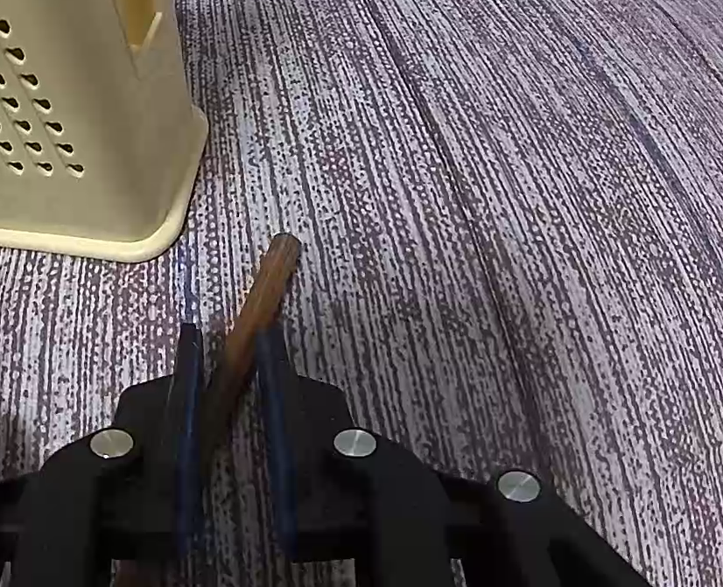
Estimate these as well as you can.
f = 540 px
Comparing how far the point at x=142, y=27 and the point at x=52, y=234 are from the camera, the nearer is the point at x=142, y=27.
Between the point at x=600, y=527 and the point at x=19, y=520, the more distant from the lens is the point at x=600, y=527.
The straight-line distance between the point at x=600, y=527 and the point at x=52, y=234 is seventeen centimetres.
The estimated distance from the point at x=620, y=368 to the point at x=149, y=278 is thirteen centimetres.
